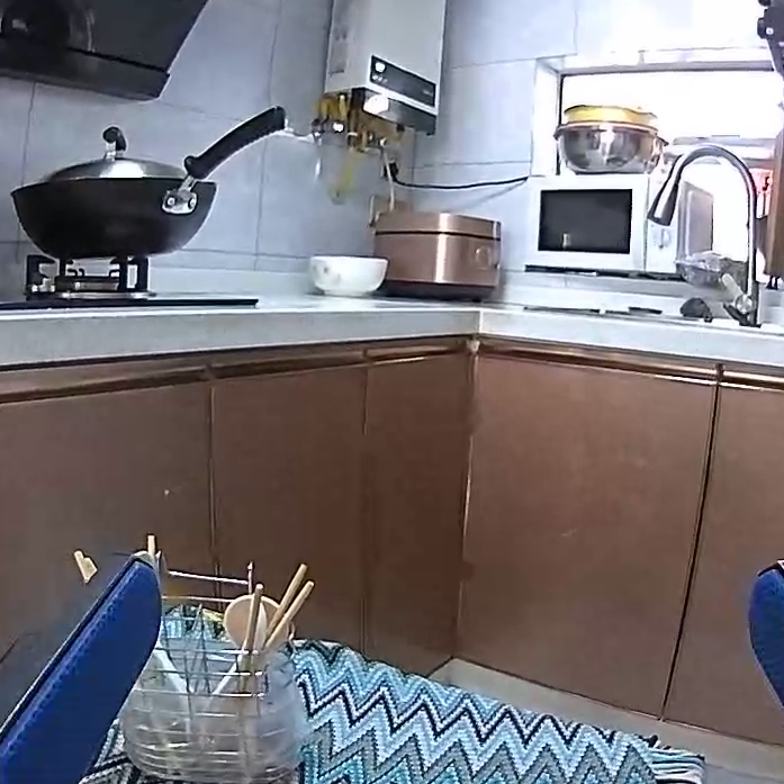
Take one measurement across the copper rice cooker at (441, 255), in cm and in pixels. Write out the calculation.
True size ≈ 31.3 cm
Opposite edges: (373, 251), (500, 259)
Size in the image = √((500 − 373)² + (259 − 251)²) = 127 px
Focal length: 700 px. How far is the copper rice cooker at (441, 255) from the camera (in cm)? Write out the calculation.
Depth = focal length × true size ÷ size in the image = 700 × 31.3 ÷ 127 = 172.5 cm
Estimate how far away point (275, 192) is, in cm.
155.2
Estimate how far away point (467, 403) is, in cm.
127.2
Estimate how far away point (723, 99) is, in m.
1.56
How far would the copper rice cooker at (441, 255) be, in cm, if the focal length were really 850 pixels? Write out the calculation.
Depth = focal length × true size ÷ size in the image = 850 × 31.3 ÷ 127 = 209.5 cm
